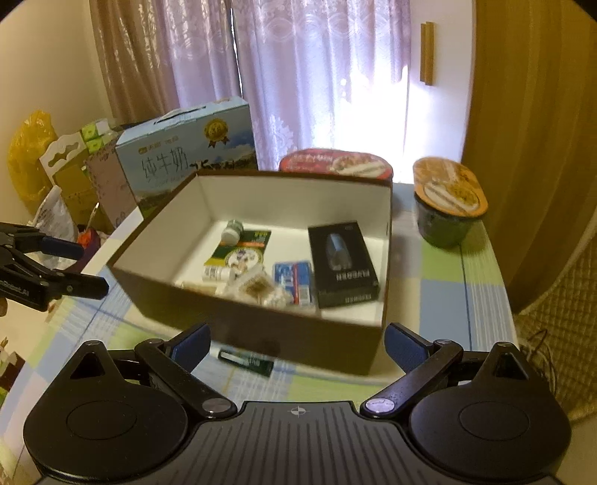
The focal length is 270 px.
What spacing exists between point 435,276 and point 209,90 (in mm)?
1349

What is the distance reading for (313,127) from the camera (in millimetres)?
1253

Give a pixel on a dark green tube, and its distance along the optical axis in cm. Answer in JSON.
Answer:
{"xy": [245, 359], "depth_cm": 32.1}

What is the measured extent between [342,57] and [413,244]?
39.62 inches

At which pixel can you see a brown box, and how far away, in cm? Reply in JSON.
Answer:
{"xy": [298, 340], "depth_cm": 26.5}

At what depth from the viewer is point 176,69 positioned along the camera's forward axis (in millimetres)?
1115

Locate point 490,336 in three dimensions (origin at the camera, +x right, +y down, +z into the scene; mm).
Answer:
(259, 104, 295)

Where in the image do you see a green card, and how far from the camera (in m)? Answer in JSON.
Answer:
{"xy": [244, 249], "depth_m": 0.461}

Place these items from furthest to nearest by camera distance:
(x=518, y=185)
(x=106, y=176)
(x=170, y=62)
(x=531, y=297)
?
(x=170, y=62), (x=106, y=176), (x=531, y=297), (x=518, y=185)

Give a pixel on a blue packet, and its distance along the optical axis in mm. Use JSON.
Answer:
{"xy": [294, 282], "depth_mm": 365}

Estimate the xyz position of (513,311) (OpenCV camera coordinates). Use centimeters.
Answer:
(73.7, 18.1, 71.9)

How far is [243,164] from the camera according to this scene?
54.0 centimetres

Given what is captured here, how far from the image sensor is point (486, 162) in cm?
47.3

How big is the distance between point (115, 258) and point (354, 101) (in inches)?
46.40

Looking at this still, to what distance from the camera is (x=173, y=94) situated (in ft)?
3.915

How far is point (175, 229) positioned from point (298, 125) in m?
1.050

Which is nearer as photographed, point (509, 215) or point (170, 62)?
point (509, 215)

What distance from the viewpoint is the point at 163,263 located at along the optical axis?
0.406 m

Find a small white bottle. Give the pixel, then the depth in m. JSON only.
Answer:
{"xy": [231, 231], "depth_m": 0.454}

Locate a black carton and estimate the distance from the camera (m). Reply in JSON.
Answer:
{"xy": [342, 262], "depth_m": 0.359}

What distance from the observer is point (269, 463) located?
0.041 metres

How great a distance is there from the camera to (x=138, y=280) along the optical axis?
0.288 meters

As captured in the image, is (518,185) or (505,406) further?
(518,185)
